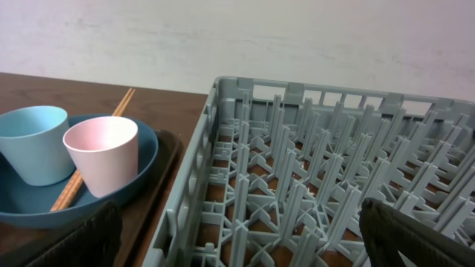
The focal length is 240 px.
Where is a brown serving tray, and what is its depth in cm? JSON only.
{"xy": [17, 236], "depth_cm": 25.1}
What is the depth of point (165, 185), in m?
0.335
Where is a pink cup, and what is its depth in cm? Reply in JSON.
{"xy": [101, 140], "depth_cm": 30.4}
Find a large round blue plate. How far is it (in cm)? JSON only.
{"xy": [27, 200], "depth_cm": 28.6}
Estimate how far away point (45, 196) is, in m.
0.292
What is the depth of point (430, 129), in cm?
48.1
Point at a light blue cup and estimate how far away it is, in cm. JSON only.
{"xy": [33, 125], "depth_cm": 30.3}
